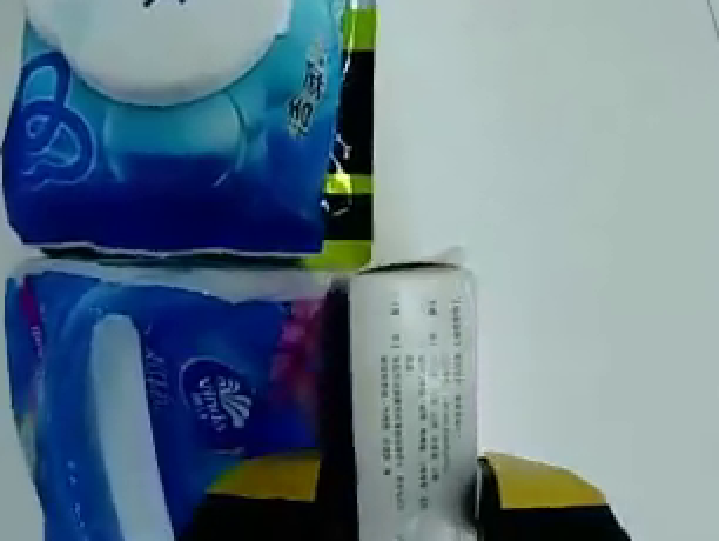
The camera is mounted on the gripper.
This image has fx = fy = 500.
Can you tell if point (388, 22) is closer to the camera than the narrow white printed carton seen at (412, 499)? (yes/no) No.
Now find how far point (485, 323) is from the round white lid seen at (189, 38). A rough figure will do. 128 millimeters.
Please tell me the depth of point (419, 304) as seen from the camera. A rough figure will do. 91 millimeters.
